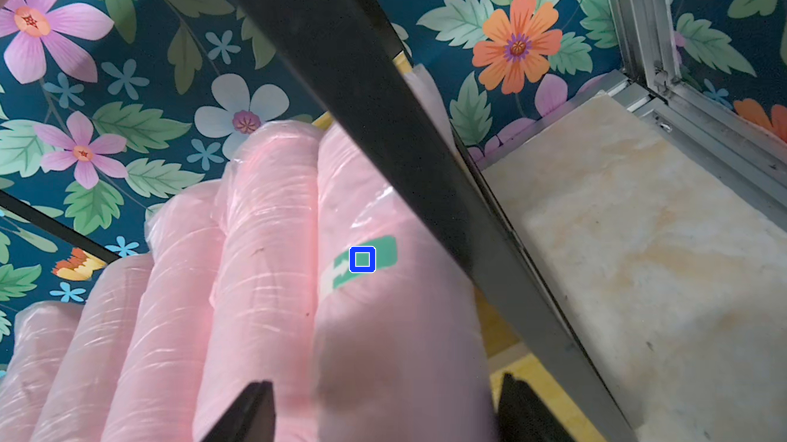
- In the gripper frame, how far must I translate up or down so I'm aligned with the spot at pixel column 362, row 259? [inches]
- Approximately 0.9 inches up.
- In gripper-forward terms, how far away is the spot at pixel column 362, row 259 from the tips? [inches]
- 0.8 inches along the approach axis.
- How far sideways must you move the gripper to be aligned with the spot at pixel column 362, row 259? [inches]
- It's 0.3 inches left.
